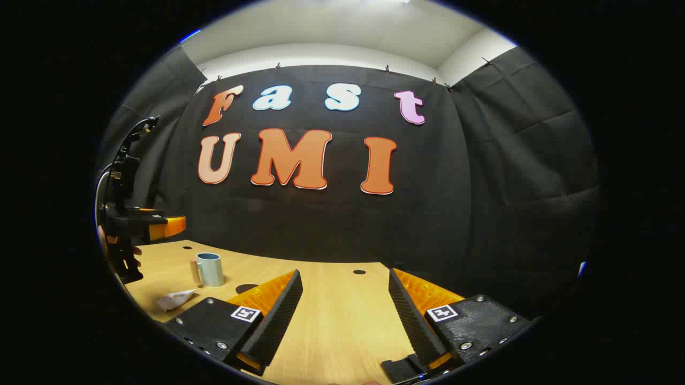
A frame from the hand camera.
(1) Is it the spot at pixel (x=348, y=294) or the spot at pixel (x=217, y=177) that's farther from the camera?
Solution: spot at pixel (x=217, y=177)
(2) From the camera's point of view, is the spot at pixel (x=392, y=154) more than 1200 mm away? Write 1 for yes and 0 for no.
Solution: 0
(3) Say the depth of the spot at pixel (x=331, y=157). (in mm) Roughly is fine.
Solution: 719
